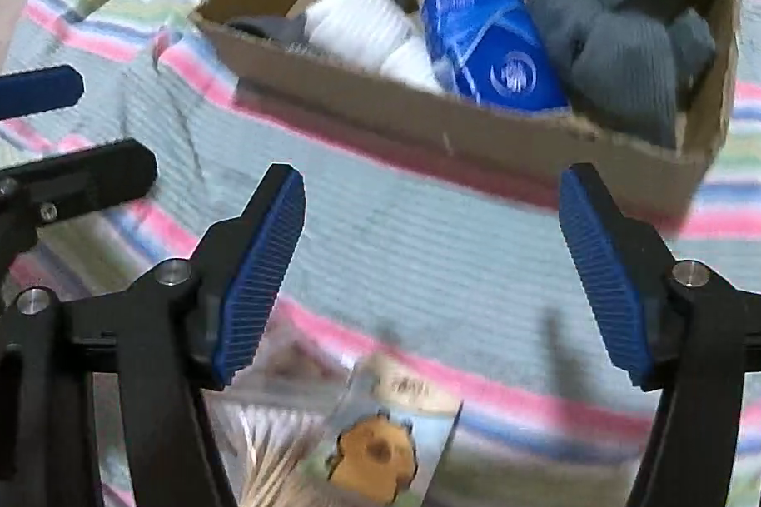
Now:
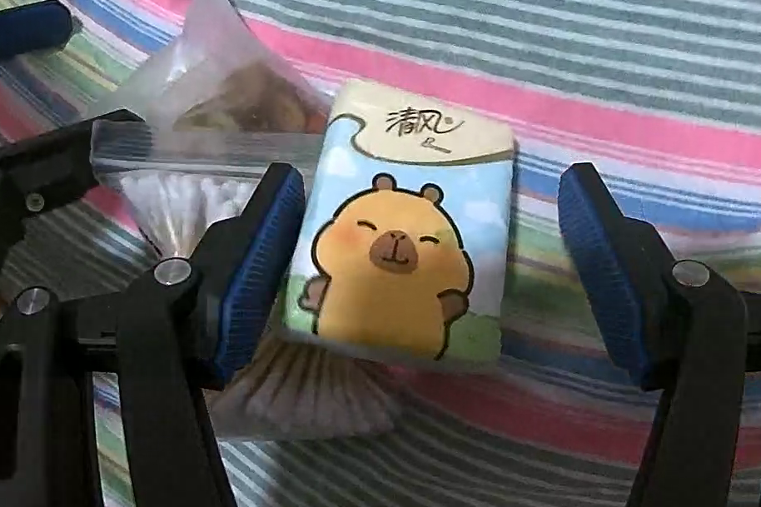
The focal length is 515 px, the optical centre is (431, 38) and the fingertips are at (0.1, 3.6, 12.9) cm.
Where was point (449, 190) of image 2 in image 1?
[416, 427]
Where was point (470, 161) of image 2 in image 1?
[432, 413]
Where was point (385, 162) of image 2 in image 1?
[384, 405]
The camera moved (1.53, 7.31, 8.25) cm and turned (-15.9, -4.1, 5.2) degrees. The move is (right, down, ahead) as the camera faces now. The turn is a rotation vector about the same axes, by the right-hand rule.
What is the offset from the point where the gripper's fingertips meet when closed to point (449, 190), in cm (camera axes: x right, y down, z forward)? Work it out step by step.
In image 1: (416, 427)
Lens distortion: too large to triangulate
Depth: about 10.8 cm
Right of the camera = (x - centre x) * depth / focal length = (449 - 431) * 10.8 / 515 = 0.4 cm
Down from the camera = (y - centre y) * depth / focal length = (190 - 38) * 10.8 / 515 = 3.2 cm
Offset = (right, down, depth) - fingertips = (0.4, 3.2, 10.8) - (0.1, 3.6, 12.9) = (0.3, -0.4, -2.1) cm
Between the fingers? yes
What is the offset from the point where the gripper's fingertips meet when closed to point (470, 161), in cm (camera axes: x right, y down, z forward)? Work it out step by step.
In image 1: (432, 413)
Lens distortion: too large to triangulate
Depth: about 11.3 cm
Right of the camera = (x - centre x) * depth / focal length = (470 - 431) * 11.3 / 515 = 0.9 cm
Down from the camera = (y - centre y) * depth / focal length = (161 - 38) * 11.3 / 515 = 2.7 cm
Offset = (right, down, depth) - fingertips = (0.9, 2.7, 11.3) - (0.1, 3.6, 12.9) = (0.8, -0.9, -1.6) cm
Between the fingers? maybe
